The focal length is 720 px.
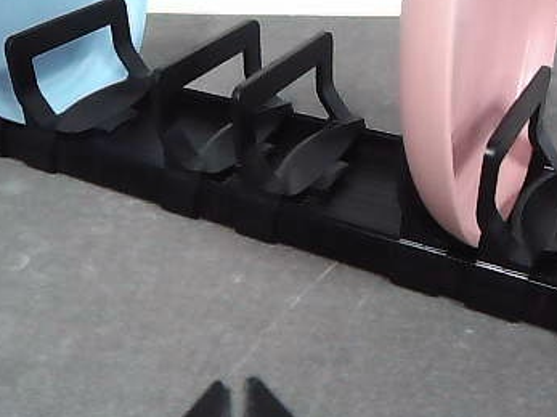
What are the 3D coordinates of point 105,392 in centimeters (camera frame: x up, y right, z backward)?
(-7.3, -6.9, -28.2)

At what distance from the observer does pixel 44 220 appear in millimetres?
390

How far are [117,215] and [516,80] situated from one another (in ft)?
0.76

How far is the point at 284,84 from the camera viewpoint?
392 millimetres

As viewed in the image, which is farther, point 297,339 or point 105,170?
point 105,170

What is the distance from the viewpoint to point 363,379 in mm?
292

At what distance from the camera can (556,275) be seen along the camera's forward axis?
0.34m

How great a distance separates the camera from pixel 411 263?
13.33 inches

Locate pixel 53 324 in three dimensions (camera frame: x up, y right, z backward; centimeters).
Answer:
(-5.2, -10.0, -31.6)

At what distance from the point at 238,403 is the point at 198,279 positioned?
3.45 inches

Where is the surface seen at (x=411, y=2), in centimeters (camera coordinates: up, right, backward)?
(7.2, 4.6, -25.9)

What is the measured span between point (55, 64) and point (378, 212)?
23.8 centimetres

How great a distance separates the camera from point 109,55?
0.50 m

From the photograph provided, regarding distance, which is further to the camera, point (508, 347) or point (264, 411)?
point (508, 347)

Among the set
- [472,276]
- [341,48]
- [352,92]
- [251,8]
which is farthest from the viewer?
[251,8]

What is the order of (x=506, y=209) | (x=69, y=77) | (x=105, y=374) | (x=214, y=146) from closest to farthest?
1. (x=105, y=374)
2. (x=506, y=209)
3. (x=214, y=146)
4. (x=69, y=77)

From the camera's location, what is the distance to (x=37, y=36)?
1.409 feet

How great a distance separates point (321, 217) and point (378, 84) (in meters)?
0.23

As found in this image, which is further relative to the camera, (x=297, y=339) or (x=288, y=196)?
(x=288, y=196)

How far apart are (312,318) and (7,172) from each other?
8.81 inches

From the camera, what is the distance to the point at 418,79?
0.26m

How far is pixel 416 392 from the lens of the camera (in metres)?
0.29

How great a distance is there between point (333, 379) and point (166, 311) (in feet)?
0.27
